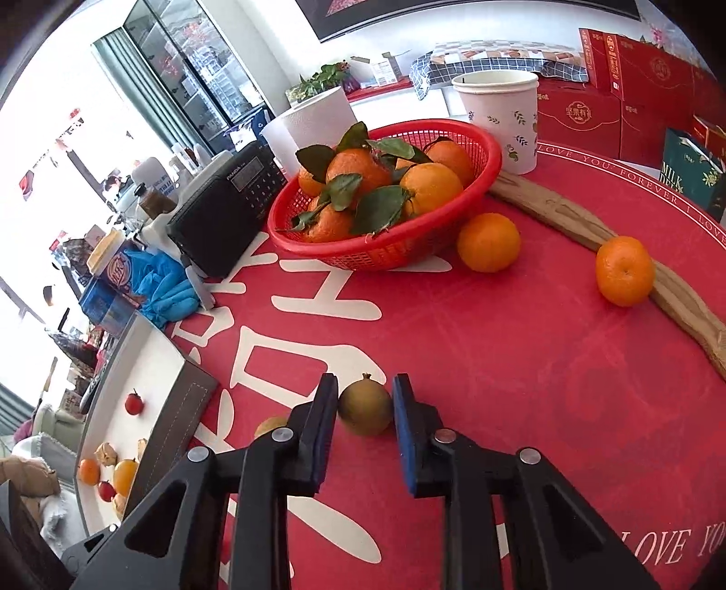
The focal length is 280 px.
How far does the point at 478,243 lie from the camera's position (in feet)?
0.430

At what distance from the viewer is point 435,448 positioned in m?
0.076

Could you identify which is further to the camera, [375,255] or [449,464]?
[375,255]

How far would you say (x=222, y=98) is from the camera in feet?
4.708

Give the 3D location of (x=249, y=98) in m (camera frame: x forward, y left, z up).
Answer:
(1.418, 0.813, 1.483)

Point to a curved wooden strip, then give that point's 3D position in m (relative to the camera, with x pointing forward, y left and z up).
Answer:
(567,213), at (0.137, -0.129, 0.062)

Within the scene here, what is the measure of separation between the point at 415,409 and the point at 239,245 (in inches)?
10.14

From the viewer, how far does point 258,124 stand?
1.406 m

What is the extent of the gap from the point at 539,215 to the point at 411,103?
4.554 ft

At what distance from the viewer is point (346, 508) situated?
106 millimetres

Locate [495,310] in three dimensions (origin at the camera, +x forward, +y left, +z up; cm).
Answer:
(13.5, -6.8, 0.0)

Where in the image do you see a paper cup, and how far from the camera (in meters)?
(499, 118), 0.149 meters

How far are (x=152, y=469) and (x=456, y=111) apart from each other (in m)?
1.578

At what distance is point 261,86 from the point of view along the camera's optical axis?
4.198 ft

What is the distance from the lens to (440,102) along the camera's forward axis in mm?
1058

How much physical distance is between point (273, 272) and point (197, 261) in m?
0.089

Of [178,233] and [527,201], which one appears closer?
[527,201]

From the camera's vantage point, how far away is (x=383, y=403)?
0.114 m

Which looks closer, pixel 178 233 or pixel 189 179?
pixel 178 233

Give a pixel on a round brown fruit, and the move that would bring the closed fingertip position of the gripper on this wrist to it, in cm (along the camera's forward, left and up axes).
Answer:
(365, 411), offset (-1.8, 0.1, -0.5)
